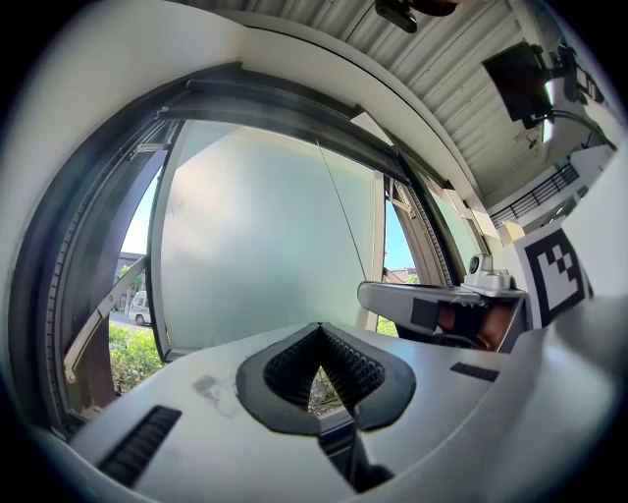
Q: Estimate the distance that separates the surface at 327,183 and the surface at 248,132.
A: ~339mm
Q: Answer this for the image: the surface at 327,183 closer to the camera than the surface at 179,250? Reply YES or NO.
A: NO
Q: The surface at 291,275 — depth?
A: ~475mm
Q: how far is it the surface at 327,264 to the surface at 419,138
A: ~1605mm
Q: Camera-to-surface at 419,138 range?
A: ~1074mm
